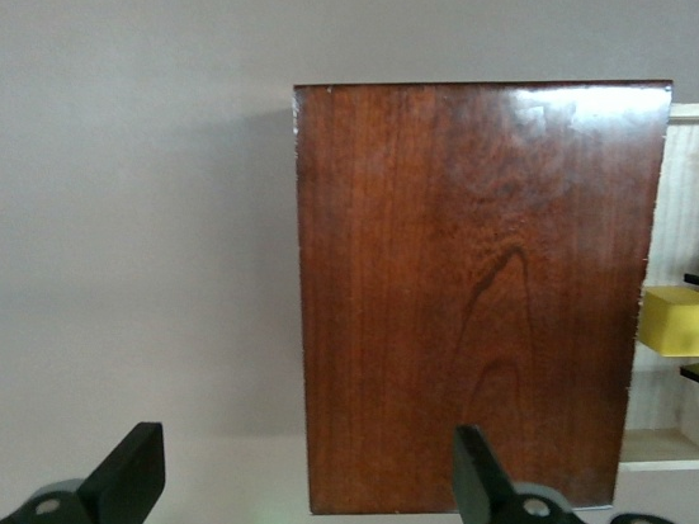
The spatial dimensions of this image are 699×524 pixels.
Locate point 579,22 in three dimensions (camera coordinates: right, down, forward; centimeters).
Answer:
(24.3, -25.4, 52.3)

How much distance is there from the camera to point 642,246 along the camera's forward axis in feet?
1.185

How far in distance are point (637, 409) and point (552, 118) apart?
325 mm

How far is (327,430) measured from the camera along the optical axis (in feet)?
1.291

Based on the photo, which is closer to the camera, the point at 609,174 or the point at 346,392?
the point at 609,174

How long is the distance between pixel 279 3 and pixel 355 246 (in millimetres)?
312

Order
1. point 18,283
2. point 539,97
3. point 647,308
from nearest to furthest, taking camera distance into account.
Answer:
point 539,97 → point 647,308 → point 18,283

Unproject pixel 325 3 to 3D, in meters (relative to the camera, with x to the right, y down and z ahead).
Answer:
(-0.025, -0.271, 0.513)

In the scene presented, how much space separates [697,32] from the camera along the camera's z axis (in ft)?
1.731

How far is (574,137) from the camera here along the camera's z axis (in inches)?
13.46

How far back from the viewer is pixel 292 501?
0.659 m

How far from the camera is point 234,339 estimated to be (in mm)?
602

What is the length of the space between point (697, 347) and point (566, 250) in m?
0.173

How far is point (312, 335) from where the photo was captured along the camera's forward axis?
37.4cm

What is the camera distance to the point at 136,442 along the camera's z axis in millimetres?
133

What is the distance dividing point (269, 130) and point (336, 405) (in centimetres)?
31.2

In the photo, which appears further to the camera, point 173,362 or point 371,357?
point 173,362

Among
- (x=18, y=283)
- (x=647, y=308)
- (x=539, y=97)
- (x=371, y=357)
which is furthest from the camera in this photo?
(x=18, y=283)

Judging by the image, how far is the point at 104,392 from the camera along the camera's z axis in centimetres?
61.6

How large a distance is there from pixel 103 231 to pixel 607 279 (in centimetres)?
52.1

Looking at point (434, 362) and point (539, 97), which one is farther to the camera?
point (434, 362)

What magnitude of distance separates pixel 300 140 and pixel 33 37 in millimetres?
384

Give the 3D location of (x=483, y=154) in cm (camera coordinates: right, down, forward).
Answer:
(9.3, -7.5, 34.3)
